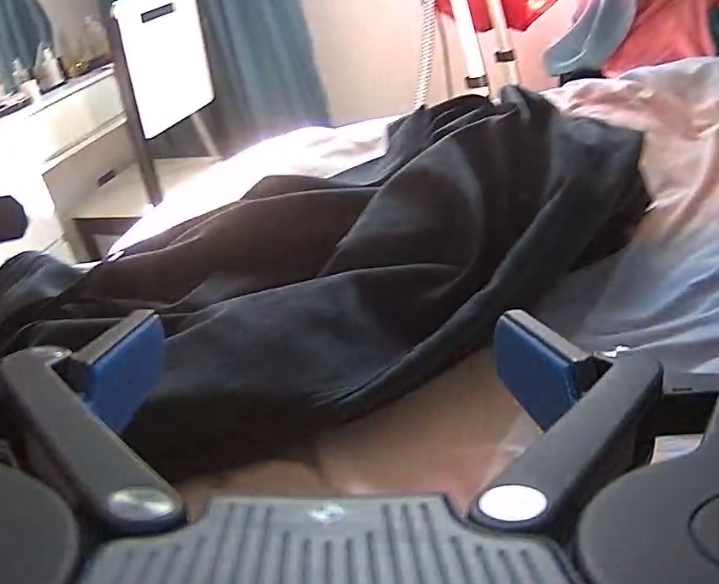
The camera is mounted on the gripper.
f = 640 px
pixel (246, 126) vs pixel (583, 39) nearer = pixel (583, 39)
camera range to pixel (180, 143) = 2.1 m
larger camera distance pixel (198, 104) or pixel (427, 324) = pixel (198, 104)
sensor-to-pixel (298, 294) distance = 0.5 m
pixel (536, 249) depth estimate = 0.4 m
